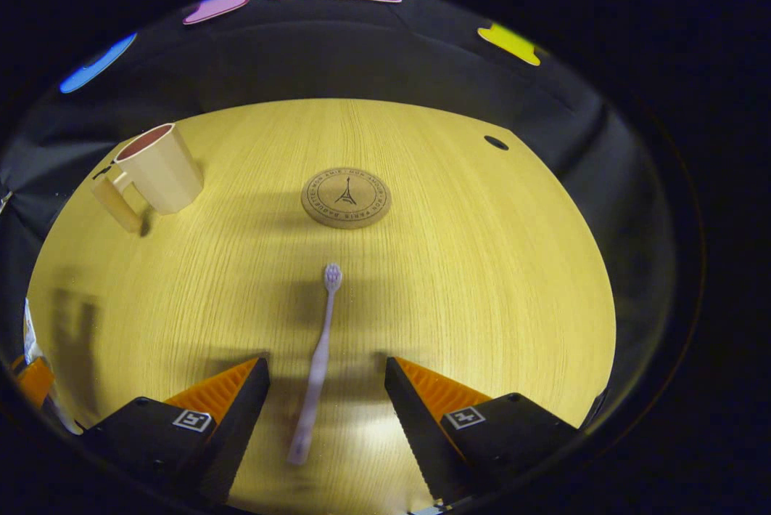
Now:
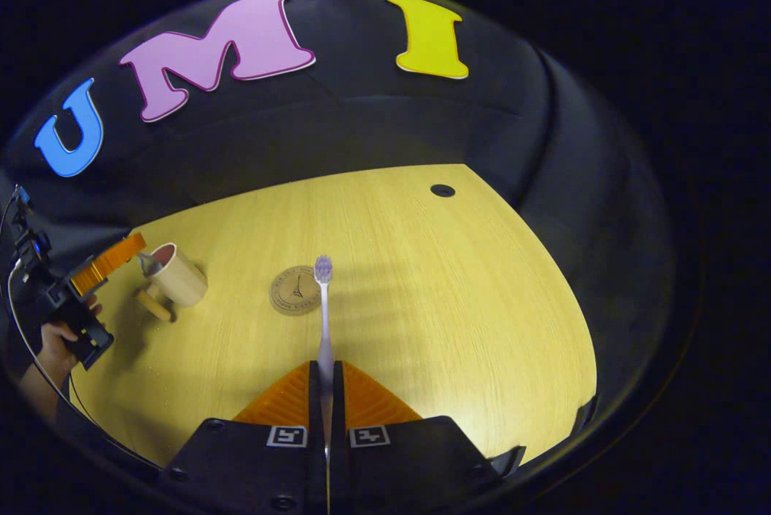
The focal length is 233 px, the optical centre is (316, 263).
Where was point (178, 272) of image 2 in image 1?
[168, 156]
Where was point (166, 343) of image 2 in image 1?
[128, 265]
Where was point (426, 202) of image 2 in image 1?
[482, 147]
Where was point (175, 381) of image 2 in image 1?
[133, 326]
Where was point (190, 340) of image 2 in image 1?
[164, 259]
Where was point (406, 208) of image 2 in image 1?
[464, 146]
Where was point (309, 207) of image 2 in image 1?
[351, 120]
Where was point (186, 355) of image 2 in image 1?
[154, 283]
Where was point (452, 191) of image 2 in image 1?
[505, 146]
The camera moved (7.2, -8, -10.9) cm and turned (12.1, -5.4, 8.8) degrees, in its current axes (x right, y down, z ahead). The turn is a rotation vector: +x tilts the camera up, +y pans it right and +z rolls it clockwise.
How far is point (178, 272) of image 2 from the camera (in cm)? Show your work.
In image 1: (168, 156)
Lens distortion: too large to triangulate
Depth ≈ 31.8 cm
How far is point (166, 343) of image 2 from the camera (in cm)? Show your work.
In image 1: (128, 265)
Lens distortion: too large to triangulate
Depth ≈ 32.0 cm
